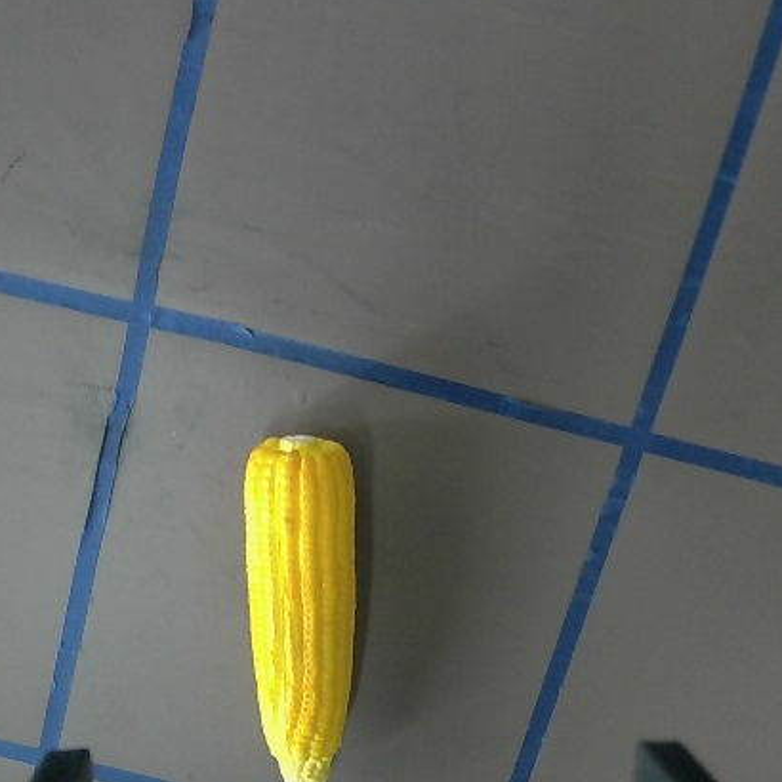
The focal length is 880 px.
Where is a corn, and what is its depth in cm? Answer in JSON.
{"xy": [296, 475], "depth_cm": 38.0}
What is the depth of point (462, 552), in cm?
43.2
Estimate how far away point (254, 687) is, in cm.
45.2
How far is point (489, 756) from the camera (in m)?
0.46
